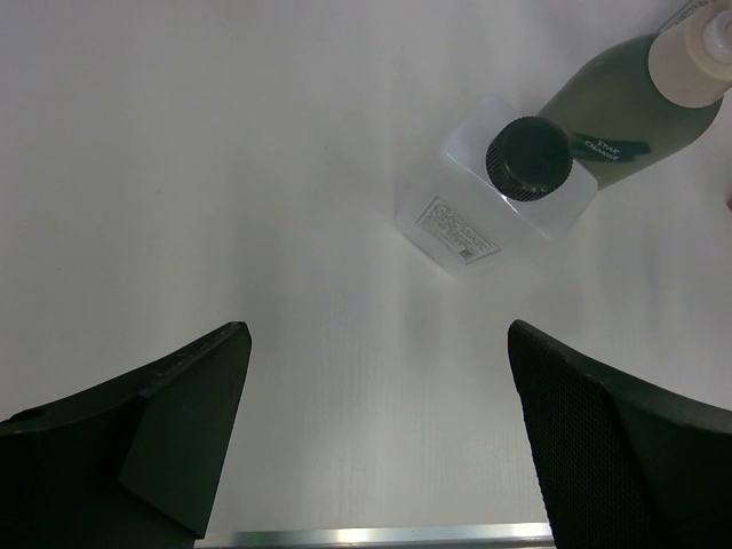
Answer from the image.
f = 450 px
[request] State whether the white bottle at (471, 217) appears left or right of the gripper.
1. right 2. left
[reply] 1. right
[request] The grey-green bottle at (646, 96): how far in front of the fingers, along the direction the hand points?
1. 15.4 cm 2. 8.3 cm
[reply] 1. 15.4 cm
[request] In the photo, does the grey-green bottle at (646, 96) appear to the left of the hand?
1. Yes 2. No
[reply] 2. No
[request] Hey, is the hand aimed at the small printed label at (440, 220) to within about 3 cm?
1. No 2. Yes
[reply] 1. No
